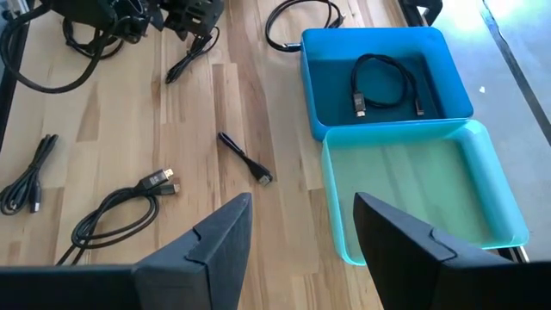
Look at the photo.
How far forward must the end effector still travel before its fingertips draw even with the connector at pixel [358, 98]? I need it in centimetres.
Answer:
Approximately 38.5 centimetres
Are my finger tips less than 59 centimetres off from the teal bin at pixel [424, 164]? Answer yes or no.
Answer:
Yes
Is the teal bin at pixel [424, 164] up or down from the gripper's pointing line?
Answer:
Down
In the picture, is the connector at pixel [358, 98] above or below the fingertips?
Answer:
Above
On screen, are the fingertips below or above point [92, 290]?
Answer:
Above
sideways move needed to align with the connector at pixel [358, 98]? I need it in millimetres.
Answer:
122 millimetres right
